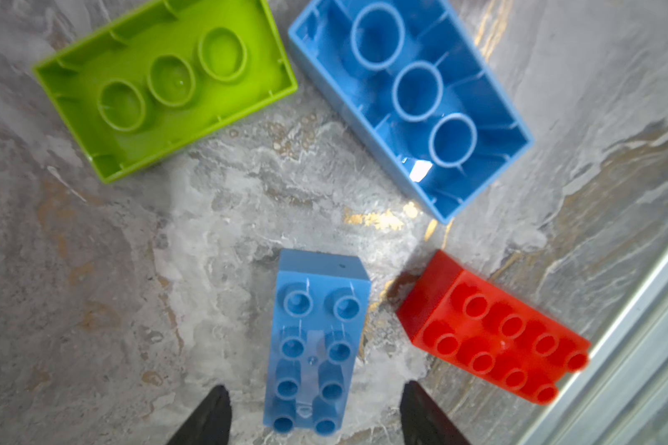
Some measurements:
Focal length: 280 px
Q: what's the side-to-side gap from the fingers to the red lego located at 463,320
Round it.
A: right 5 cm
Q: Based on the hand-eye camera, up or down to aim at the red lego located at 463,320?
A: up
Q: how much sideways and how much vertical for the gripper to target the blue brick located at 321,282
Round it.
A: right 0 cm, then up 3 cm
